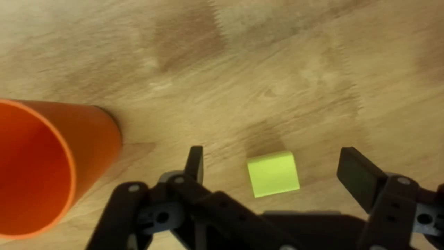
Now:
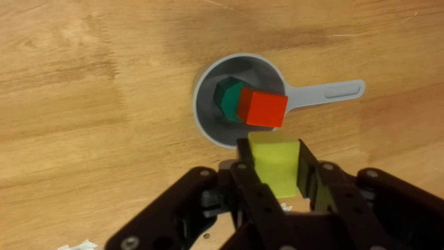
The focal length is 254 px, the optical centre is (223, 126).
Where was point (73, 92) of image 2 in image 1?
[312, 139]
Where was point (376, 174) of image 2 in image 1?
on the gripper
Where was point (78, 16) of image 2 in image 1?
[317, 52]
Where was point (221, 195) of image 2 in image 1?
on the gripper
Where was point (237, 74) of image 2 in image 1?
out of view
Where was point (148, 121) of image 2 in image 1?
[400, 163]
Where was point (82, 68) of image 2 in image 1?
[321, 109]
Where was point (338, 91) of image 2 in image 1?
out of view
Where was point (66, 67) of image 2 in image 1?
[305, 112]
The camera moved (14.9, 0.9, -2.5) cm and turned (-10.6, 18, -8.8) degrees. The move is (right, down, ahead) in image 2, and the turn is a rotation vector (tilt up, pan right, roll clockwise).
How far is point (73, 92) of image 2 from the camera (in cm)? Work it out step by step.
In image 1: (312, 139)
Lens distortion: small
Without the rotation = (312, 139) rotated by (10.6, -18, 8.8) degrees = (230, 99)
Parallax in x = 230 - 73 = 157 px
Pixels from centre = 230 - 223 = 7 px
Depth = (focal length * move right - pixels from centre * move ahead) / parallax = (254 * 14.9 - 7 * (-2.5)) / 157 = (3784.6 - (-17.5)) / 157 = 3802.1 / 157 = 24.2 cm
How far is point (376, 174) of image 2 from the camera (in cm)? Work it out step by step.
In image 1: it moves with the camera, so can't triangulate
Depth by eye ≈ 11.7 cm
